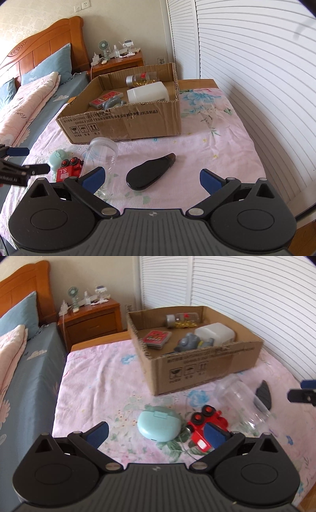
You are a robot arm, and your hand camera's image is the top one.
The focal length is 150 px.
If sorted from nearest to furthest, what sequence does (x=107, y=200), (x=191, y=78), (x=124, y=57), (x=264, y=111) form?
(x=107, y=200) < (x=264, y=111) < (x=191, y=78) < (x=124, y=57)

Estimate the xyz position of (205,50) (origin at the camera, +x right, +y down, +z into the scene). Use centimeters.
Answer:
(25.4, -41.5, 60.1)

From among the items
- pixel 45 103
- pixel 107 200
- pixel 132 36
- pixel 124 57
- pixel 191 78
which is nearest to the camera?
pixel 107 200

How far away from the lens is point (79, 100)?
0.347m

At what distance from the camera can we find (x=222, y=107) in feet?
1.052

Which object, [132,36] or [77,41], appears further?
[132,36]

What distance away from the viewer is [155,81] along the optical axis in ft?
1.336

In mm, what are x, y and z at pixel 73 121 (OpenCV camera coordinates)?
(-158, -26, 262)

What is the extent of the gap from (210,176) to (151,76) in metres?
0.358

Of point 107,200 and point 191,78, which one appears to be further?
point 191,78

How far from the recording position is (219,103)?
0.333m

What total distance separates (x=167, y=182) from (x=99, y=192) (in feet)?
0.365

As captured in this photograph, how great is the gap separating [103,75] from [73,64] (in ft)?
3.450

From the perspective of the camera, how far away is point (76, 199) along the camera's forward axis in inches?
2.60

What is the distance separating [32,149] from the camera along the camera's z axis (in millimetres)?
336

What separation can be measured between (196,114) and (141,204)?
0.724ft

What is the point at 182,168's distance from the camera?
0.738 feet

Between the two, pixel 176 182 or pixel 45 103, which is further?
pixel 45 103

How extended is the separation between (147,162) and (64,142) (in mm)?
240

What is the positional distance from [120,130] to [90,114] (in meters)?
0.065

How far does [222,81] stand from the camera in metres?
0.535

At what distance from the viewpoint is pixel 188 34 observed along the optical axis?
2.632 ft

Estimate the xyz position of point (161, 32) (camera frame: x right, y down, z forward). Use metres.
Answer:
(0.085, -1.059, 1.244)
